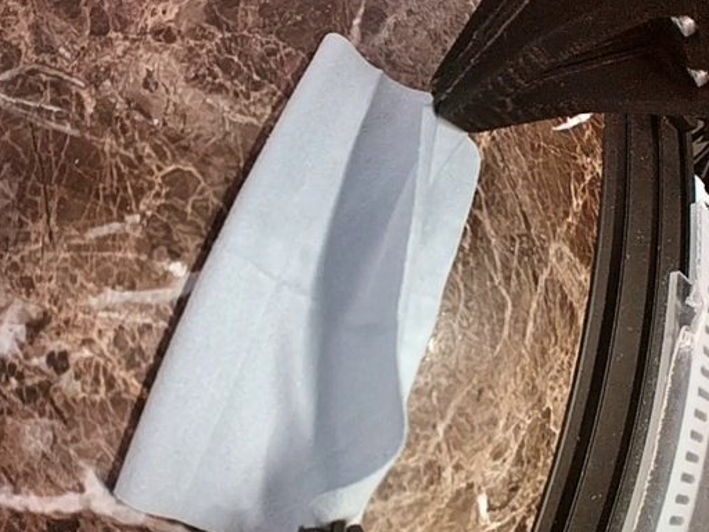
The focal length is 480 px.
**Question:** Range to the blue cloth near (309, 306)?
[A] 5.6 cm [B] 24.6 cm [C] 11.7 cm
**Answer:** [C]

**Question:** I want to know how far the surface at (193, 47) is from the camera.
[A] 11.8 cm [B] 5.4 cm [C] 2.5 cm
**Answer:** [A]

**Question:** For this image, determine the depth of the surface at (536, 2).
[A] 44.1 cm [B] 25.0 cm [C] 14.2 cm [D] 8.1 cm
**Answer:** [D]

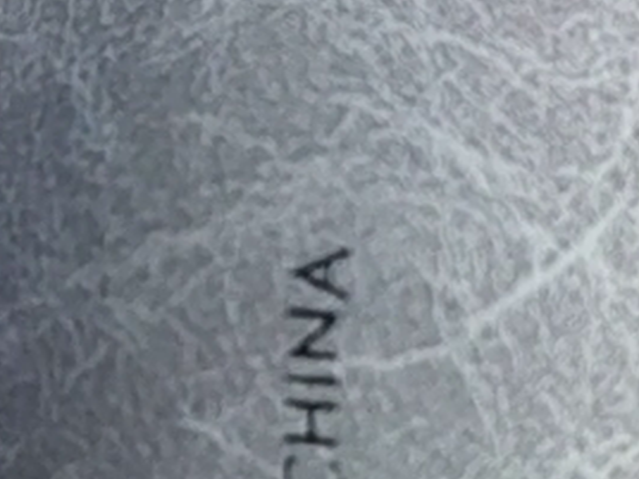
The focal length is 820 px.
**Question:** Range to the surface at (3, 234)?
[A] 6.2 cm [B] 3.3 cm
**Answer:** [A]

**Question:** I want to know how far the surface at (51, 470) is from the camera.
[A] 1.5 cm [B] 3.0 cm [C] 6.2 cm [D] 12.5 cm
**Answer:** [C]

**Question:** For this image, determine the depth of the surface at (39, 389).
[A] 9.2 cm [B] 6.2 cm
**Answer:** [B]

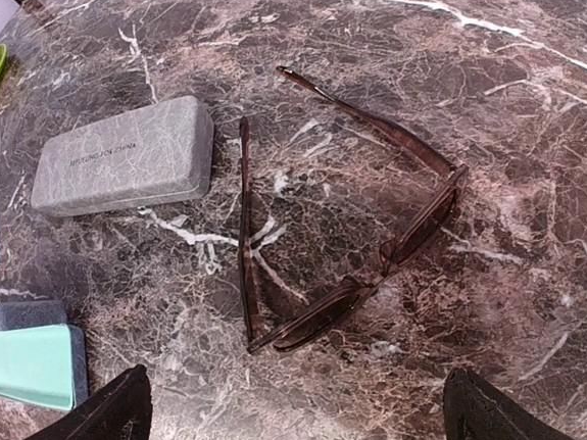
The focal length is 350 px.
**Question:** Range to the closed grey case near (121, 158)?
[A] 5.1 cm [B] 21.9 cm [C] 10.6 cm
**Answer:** [B]

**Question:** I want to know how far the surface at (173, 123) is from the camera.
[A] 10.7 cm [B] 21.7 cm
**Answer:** [B]

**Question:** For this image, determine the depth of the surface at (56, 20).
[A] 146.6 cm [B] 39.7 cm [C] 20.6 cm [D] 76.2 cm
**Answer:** [B]

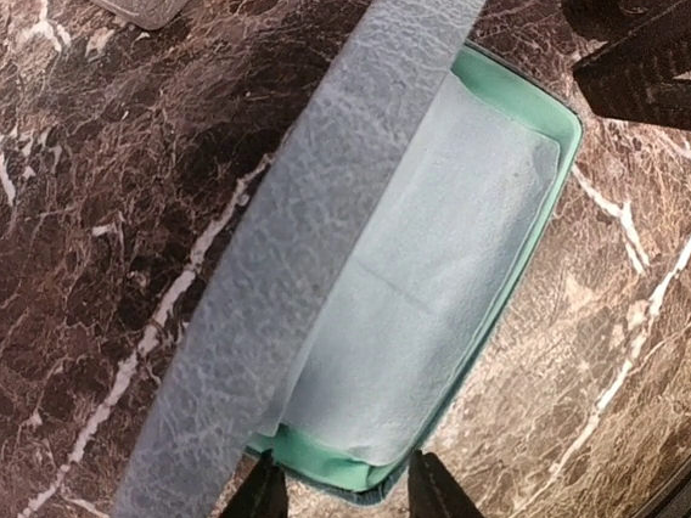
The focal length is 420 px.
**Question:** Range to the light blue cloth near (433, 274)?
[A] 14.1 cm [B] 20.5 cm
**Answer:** [A]

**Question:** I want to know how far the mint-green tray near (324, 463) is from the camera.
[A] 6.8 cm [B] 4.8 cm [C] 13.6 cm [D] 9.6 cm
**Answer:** [C]

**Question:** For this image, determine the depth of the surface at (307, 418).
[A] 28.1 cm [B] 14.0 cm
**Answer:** [B]

